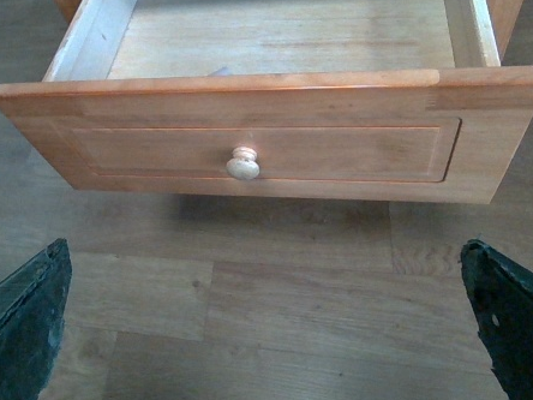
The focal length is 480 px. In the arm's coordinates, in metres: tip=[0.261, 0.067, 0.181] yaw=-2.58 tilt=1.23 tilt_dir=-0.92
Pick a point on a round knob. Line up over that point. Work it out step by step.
Round knob: at (245, 165)
Going straight down, the gripper lands: below the image
Offset right in the image ≈ -0.033 m
Offset up in the image ≈ 0.163 m
Image right, in the arm's axes = (cos(yaw), sin(yaw)) = (cos(-2.58), sin(-2.58)) = (-0.846, -0.533)
Image up, in the arm's axes = (-sin(yaw), cos(yaw)) = (0.533, -0.846)
Move = offset right × image right + offset up × image up = -0.033 × (-0.846, -0.533) + 0.163 × (0.533, -0.846) = (0.115, -0.120) m
New position = tip + move = (0.261, 0.067) + (0.115, -0.120) = (0.376, -0.053) m
Length of the move = √(0.115² + (-0.120)²) = 0.166 m
Lined up already (within 0.02 m)? 0.166 ≥ 0.02, so no
